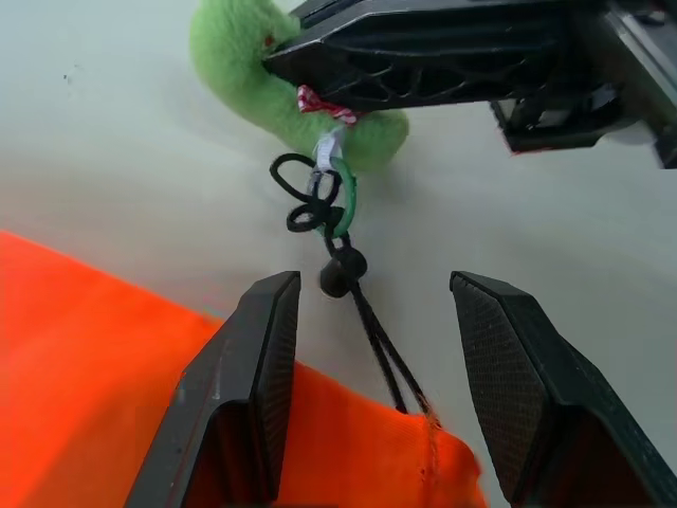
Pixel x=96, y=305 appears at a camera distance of 4 in.
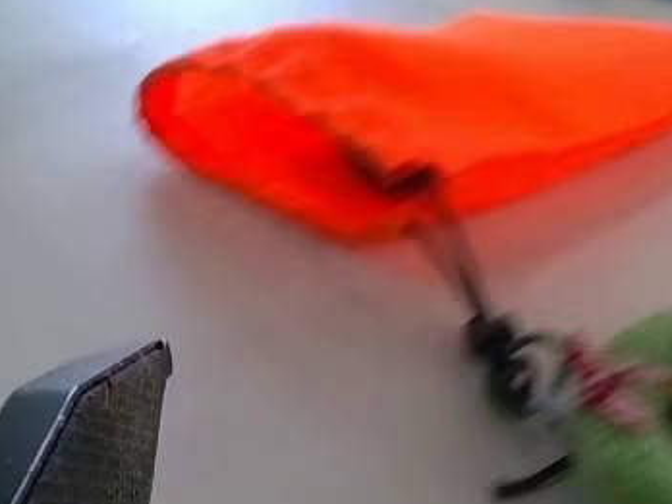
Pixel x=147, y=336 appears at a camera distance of 8 in.
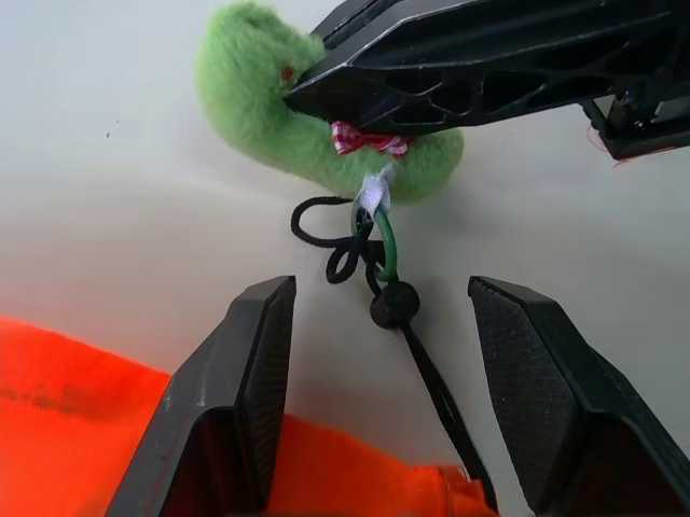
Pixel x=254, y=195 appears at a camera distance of 5 in.
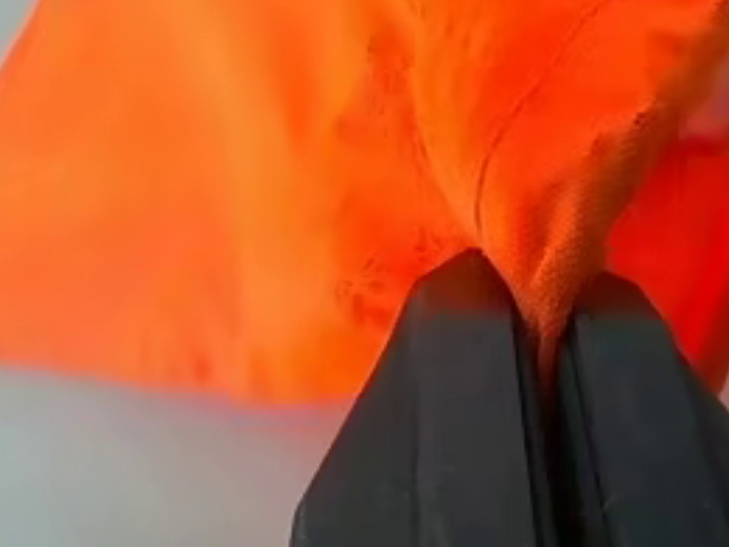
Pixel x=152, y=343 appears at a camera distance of 7 in.
